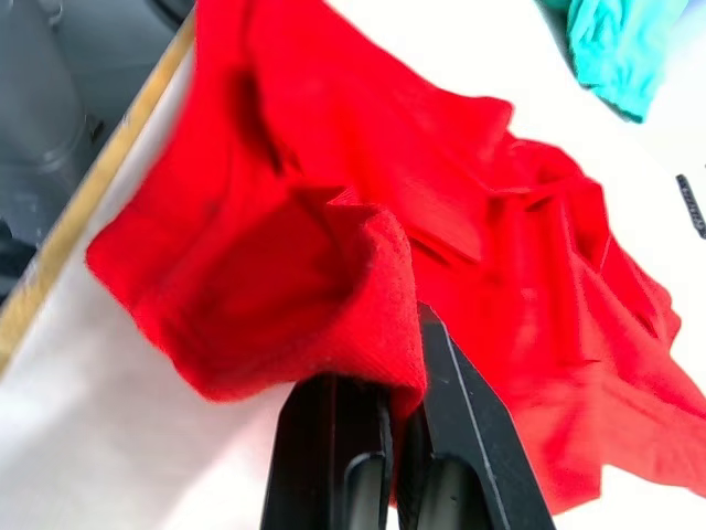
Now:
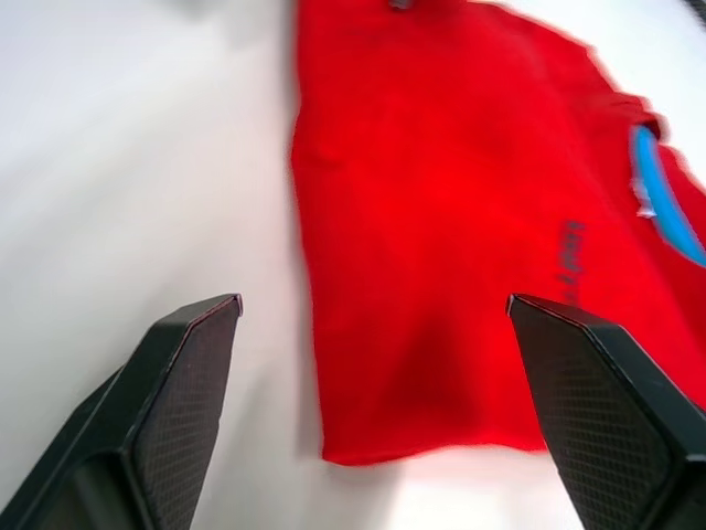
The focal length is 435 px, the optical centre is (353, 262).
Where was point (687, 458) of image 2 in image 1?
on the gripper
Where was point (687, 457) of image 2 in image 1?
on the gripper
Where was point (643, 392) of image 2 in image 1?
on the gripper
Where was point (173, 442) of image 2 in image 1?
on the gripper
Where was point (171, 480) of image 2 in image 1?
on the gripper
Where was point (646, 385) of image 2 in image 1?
on the gripper
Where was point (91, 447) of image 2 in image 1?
on the gripper
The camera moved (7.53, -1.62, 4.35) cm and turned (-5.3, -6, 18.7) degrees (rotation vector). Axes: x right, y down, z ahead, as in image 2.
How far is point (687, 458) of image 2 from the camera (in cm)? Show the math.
Same point in image 1: it moves with the camera, so can't triangulate
Depth by eye ≈ 5.2 cm
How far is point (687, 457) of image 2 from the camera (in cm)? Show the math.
Same point in image 1: it moves with the camera, so can't triangulate
Depth by eye ≈ 5.2 cm
